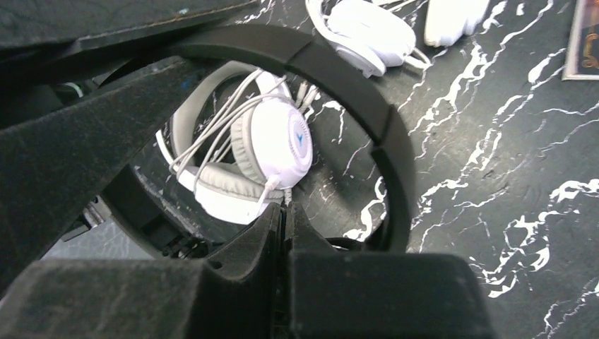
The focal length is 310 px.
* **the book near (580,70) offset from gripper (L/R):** 275 mm to the right
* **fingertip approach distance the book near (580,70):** 172 mm
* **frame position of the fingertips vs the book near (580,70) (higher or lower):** lower
